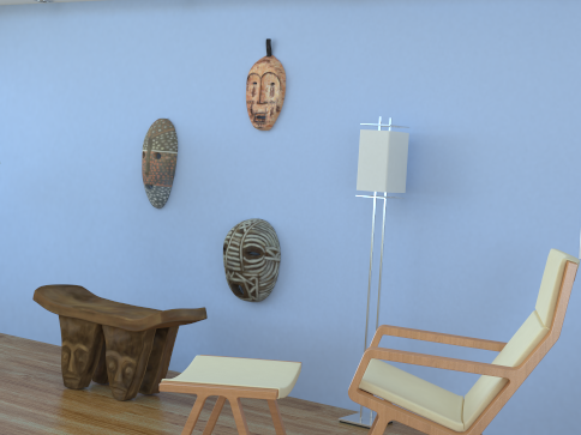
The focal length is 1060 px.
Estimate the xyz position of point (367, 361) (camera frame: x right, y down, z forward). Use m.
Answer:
(0.29, 0.53, 3.92)

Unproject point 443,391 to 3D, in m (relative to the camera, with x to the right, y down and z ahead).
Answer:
(0.63, 0.72, 4.41)

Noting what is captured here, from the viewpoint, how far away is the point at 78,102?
273 inches

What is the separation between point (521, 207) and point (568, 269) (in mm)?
1183

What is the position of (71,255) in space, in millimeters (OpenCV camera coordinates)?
(-1375, 238, 6964)

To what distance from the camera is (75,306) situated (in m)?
5.78

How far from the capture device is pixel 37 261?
7.17 metres

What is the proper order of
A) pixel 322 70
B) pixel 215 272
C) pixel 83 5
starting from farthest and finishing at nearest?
pixel 83 5 > pixel 215 272 > pixel 322 70

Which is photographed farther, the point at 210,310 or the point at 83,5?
the point at 83,5

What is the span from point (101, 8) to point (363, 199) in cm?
235

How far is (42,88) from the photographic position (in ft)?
23.4

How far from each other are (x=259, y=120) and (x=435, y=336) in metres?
1.97

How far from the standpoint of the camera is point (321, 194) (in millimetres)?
5699

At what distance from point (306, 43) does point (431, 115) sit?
905 mm

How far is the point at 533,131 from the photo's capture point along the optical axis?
4.90 meters

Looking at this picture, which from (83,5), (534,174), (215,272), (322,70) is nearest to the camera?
(534,174)

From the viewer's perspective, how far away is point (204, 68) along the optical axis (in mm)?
6237

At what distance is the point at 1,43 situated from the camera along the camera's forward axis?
742cm

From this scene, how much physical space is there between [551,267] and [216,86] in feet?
8.60

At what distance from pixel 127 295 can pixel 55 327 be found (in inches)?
27.5

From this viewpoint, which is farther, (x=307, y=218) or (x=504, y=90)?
(x=307, y=218)

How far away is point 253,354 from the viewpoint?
19.7 ft

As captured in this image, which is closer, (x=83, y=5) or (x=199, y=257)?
(x=199, y=257)
